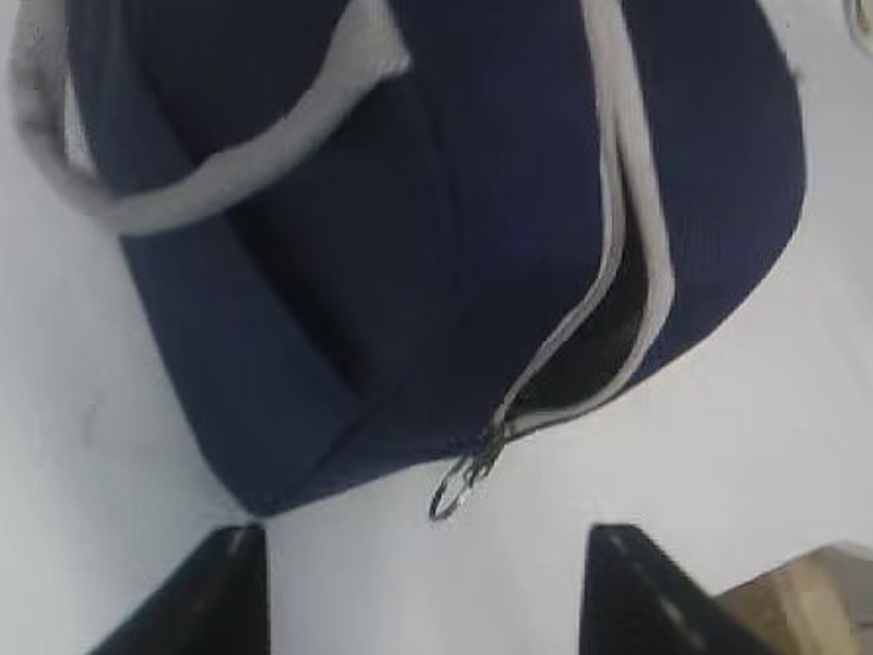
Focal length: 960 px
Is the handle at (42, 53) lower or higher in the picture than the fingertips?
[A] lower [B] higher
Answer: [B]
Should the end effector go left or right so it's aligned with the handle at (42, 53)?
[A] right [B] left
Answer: [B]
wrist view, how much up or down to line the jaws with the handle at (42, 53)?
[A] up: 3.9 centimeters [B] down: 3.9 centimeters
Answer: [A]
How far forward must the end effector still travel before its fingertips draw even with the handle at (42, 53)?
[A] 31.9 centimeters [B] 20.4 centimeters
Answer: [A]
